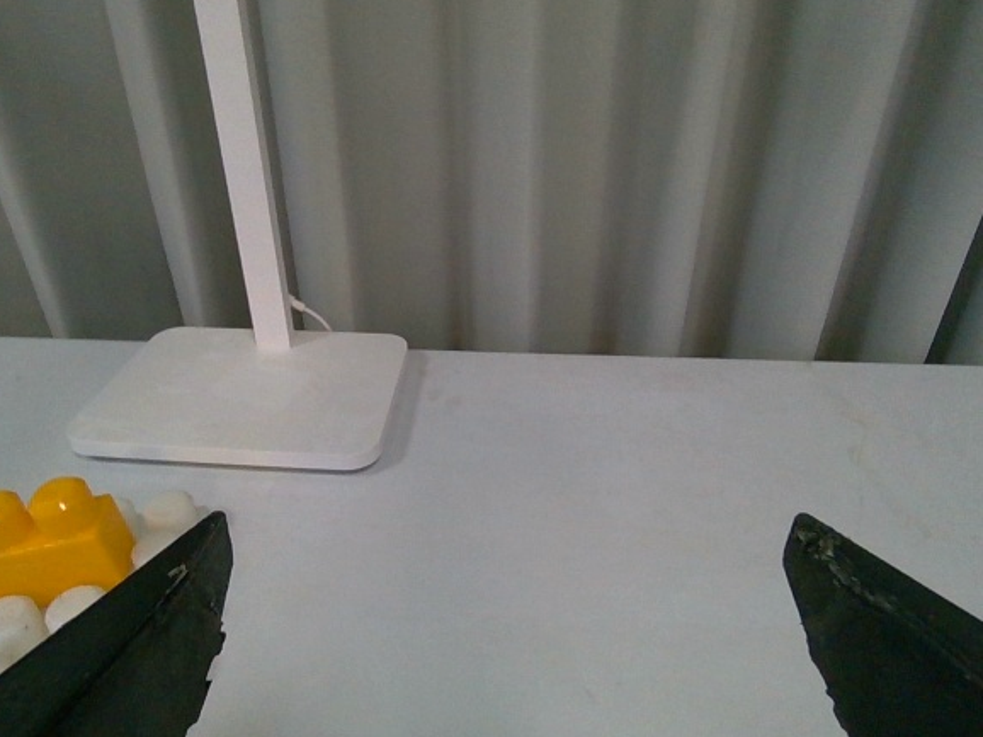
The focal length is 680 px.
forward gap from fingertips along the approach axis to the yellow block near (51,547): 137 millimetres
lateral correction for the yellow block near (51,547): left
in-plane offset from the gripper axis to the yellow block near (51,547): left: 175 millimetres, down: 138 millimetres
